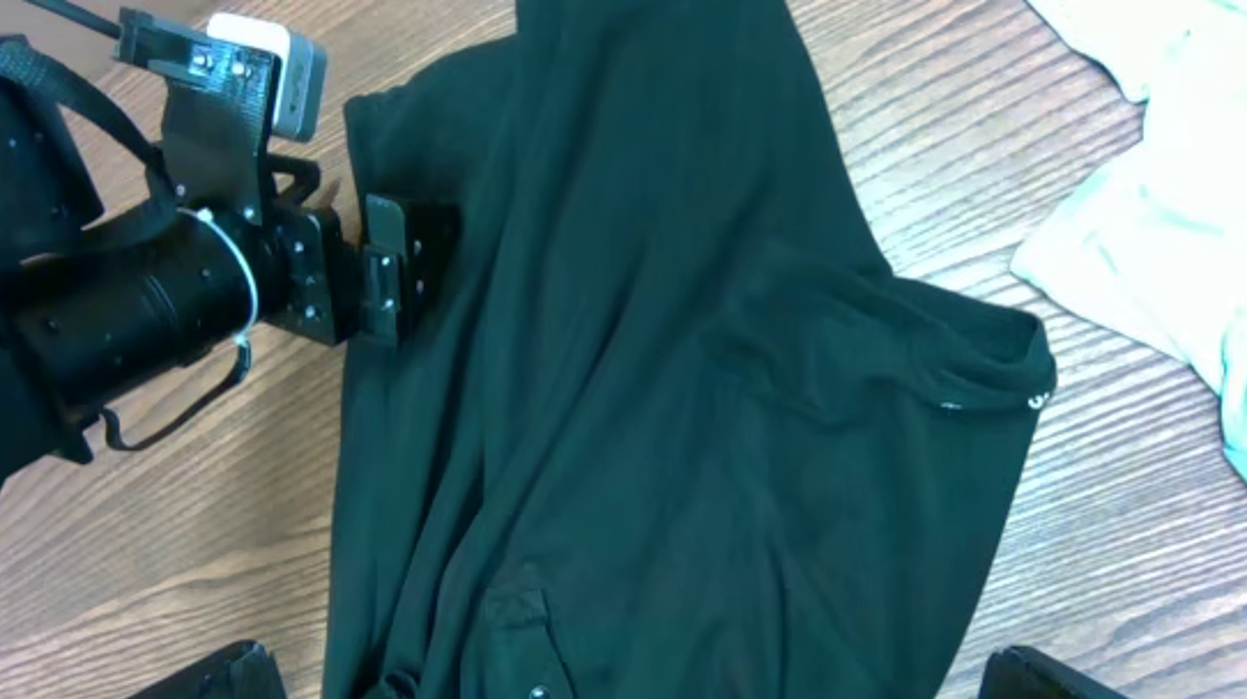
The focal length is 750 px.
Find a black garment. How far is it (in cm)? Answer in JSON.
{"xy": [689, 428], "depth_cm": 33.9}
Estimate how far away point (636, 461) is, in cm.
34.1
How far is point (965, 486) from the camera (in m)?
0.31
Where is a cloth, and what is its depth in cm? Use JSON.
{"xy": [1204, 249], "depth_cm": 29.8}
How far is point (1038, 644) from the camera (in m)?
0.30
